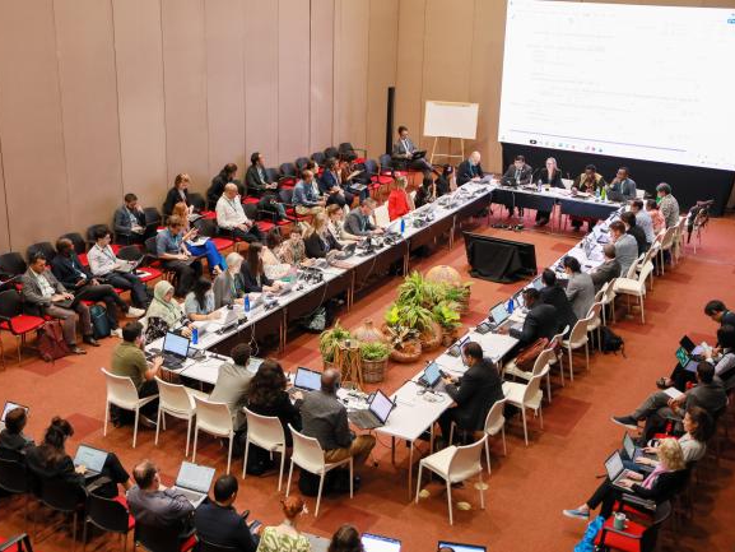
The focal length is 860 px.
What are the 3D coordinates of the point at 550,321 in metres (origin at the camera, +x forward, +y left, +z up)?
(9.17, -1.95, -0.49)

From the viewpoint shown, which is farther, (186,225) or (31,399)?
(186,225)

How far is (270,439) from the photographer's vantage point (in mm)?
7521

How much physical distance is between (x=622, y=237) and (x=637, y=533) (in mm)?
6159

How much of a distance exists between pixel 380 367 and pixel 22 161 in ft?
17.7

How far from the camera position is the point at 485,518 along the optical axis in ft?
24.1

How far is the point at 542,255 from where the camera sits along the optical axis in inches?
558

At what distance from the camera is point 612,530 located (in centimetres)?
635

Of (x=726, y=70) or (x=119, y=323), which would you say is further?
(x=726, y=70)

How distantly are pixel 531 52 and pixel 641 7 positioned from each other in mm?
2248

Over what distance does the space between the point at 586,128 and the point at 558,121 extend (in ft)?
1.95

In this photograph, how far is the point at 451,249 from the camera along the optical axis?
14.4 meters

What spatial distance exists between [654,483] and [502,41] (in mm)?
13665

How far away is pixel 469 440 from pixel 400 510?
44.6 inches

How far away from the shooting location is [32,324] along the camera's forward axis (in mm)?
9633

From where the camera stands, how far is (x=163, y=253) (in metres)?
11.5

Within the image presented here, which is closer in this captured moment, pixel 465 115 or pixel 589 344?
pixel 589 344

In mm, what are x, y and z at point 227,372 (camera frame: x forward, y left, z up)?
(7781, 1269, -876)

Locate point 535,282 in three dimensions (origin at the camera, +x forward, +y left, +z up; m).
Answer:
(10.72, -2.09, -0.08)

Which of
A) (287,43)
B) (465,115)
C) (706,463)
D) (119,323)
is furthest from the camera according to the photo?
(465,115)

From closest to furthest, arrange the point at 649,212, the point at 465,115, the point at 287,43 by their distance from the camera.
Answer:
the point at 649,212 < the point at 287,43 < the point at 465,115

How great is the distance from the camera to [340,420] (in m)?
7.22

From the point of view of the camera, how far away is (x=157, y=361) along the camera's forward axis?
27.5 ft
